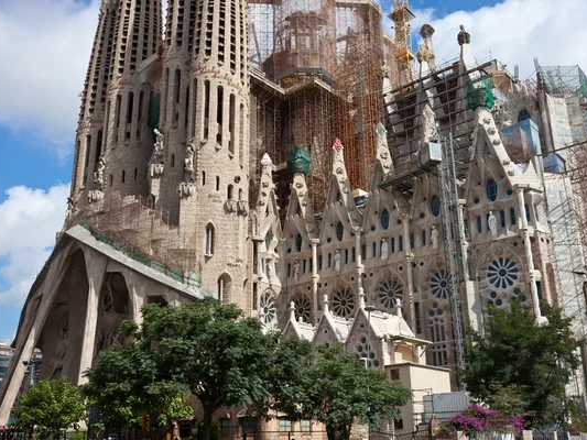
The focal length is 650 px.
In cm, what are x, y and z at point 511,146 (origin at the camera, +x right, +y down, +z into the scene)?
(1545, -519, 4625)

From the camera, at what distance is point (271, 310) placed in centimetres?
4826

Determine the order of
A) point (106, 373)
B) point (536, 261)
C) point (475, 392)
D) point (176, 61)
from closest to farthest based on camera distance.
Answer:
1. point (106, 373)
2. point (475, 392)
3. point (536, 261)
4. point (176, 61)

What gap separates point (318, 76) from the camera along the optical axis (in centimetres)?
5962

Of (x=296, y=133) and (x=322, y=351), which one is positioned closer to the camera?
(x=322, y=351)

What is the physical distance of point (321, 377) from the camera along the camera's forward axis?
26.2 meters

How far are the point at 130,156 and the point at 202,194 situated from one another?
36.5 ft

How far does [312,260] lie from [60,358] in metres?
20.5

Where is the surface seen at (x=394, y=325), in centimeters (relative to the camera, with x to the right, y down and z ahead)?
(584, 606, 3763)

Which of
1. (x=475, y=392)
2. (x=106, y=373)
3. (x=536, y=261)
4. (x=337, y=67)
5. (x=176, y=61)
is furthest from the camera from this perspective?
(x=337, y=67)

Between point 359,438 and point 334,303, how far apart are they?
685 inches

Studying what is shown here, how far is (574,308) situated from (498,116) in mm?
17278

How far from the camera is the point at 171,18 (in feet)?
175

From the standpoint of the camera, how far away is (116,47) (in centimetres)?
5728

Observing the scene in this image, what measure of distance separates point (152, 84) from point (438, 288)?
31.4 metres

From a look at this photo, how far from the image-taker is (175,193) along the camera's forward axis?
155ft

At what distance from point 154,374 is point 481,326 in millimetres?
21572

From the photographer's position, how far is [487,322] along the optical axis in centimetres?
3474

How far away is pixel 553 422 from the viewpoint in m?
28.4

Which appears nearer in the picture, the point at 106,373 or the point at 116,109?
the point at 106,373

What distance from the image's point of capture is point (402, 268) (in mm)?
43688

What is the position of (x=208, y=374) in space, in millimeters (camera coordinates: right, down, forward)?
(-3054, 5573, 23560)

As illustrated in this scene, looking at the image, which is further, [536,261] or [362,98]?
[362,98]
